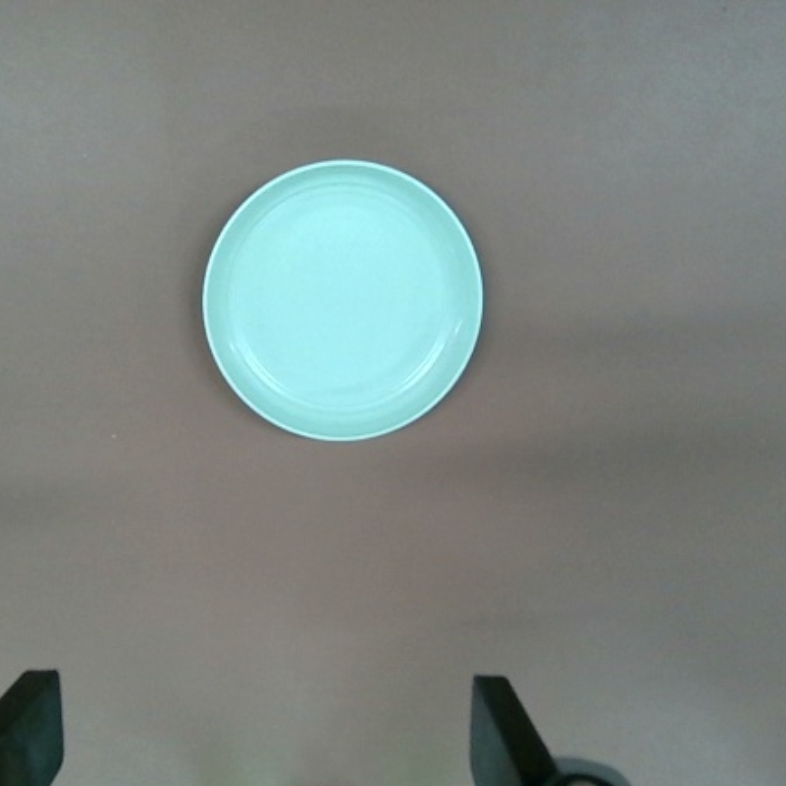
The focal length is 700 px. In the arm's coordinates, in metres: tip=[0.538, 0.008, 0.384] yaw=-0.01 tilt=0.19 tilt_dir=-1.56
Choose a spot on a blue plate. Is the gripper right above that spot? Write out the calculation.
Blue plate: pixel (344, 284)
Going straight down, the gripper lands at: (297, 362)
Offset right in the picture ≈ 0.035 m
Offset up in the picture ≈ 0.057 m
Picture right, in the arm's axes = (cos(yaw), sin(yaw)) = (cos(-0.01), sin(-0.01)) = (1.000, -0.010)
Picture up, in the arm's axes = (-sin(yaw), cos(yaw)) = (0.010, 1.000)
Move = offset right × picture right + offset up × picture up = 0.035 × (1.000, -0.010) + 0.057 × (0.010, 1.000) = (0.036, 0.057) m
Goal = tip + move = (0.538, 0.008) + (0.036, 0.057) = (0.574, 0.065) m
Length of the move = √(0.036² + 0.057²) = 0.067 m
Lined up (within 0.02 m)? 0.067 ≥ 0.02, so no
